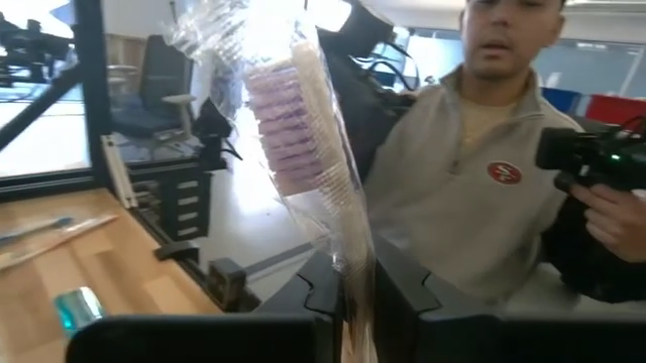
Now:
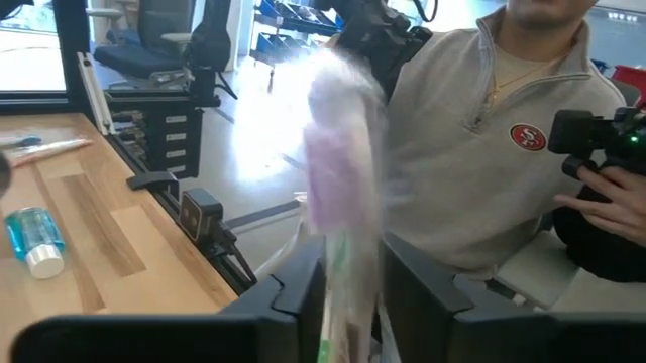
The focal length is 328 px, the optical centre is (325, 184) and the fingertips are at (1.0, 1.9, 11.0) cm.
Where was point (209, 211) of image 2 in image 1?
[234, 278]
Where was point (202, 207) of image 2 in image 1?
[228, 275]
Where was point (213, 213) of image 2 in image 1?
[238, 279]
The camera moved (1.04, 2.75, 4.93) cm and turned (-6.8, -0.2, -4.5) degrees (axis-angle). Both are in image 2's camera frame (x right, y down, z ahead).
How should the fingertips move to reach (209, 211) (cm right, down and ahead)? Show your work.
Match in image 1: (234, 278)
Lens distortion: small
With the camera's turn undone = (234, 278) rotated by (6.8, 0.2, 4.5) degrees = (232, 230)
Disparity in x = 232 - 209 = 23 px
Pixels from centre = 232 - 325 = -93 px
Depth = (focal length * move right - pixels from centre * move ahead) / disparity = (328 * 1.04 - (-93) * 4.93) / 23 = (341.12 - (-458.49)) / 23 = 799.61 / 23 = 34.8 cm
Right of the camera = (x - centre x) * depth / focal length = (209 - 325) * 34.8 / 328 = -12.3 cm
Down from the camera = (y - centre y) * depth / focal length = (211 - 184) * 34.8 / 328 = 2.9 cm
Offset = (right, down, depth) - fingertips = (-12.3, 2.9, 34.8) - (1.0, 1.9, 11.0) = (-13.3, 1.0, 23.8) cm
Is that point where the fingertips would close? no
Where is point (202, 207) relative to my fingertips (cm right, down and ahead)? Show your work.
Match in image 1: (228, 275)
Lens distortion: small
With the camera's turn undone = (228, 275) rotated by (6.8, 0.2, 4.5) degrees = (226, 227)
Disparity in x = 226 - 202 = 24 px
Pixels from centre = 226 - 325 = -99 px
Depth = (focal length * move right - pixels from centre * move ahead) / disparity = (328 * 1.04 - (-99) * 4.93) / 24 = (341.12 - (-488.07)) / 24 = 829.19 / 24 = 34.5 cm
Right of the camera = (x - centre x) * depth / focal length = (202 - 325) * 34.5 / 328 = -12.9 cm
Down from the camera = (y - centre y) * depth / focal length = (207 - 184) * 34.5 / 328 = 2.4 cm
Offset = (right, down, depth) - fingertips = (-12.9, 2.4, 34.5) - (1.0, 1.9, 11.0) = (-13.9, 0.5, 23.5) cm
Is that point where the fingertips would close? no
